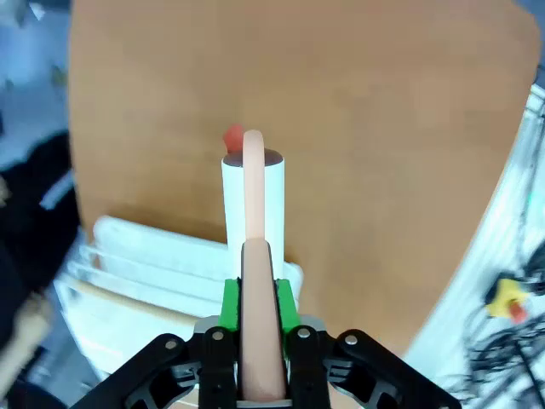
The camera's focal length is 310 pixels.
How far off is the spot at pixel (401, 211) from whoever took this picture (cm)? 37.0
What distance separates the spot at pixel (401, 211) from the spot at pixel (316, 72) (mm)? 200
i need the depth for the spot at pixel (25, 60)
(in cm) 108.6
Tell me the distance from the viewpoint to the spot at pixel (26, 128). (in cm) 122.0
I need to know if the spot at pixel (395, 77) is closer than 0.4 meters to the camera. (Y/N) Y.
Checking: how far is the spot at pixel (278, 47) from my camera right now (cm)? 29.7
